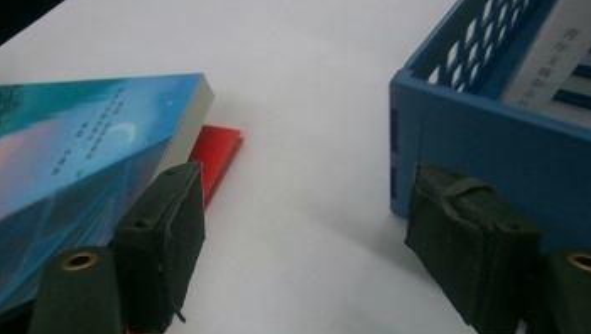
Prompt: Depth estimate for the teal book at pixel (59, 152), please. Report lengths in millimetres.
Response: 205

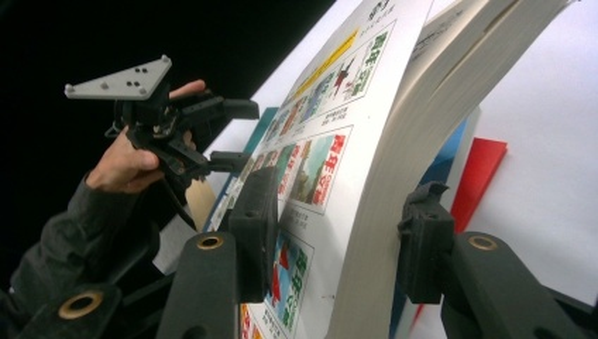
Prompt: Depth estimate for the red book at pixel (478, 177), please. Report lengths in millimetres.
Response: 219

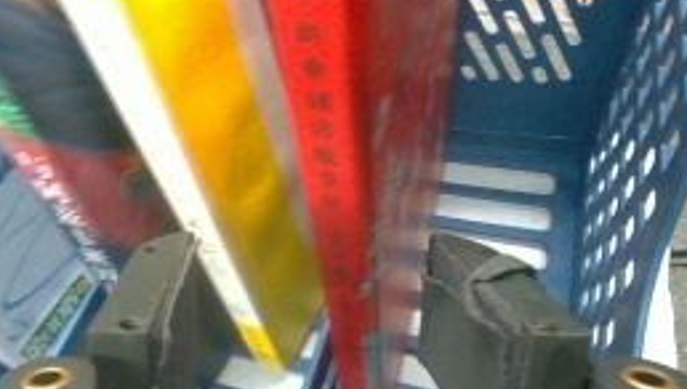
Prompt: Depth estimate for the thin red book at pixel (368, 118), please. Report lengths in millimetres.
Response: 103

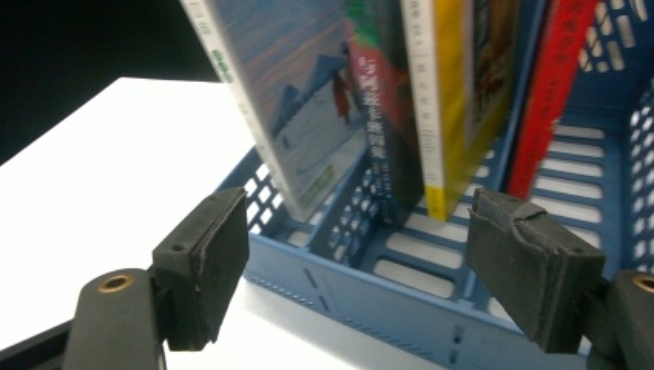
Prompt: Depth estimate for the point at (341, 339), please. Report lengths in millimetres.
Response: 231

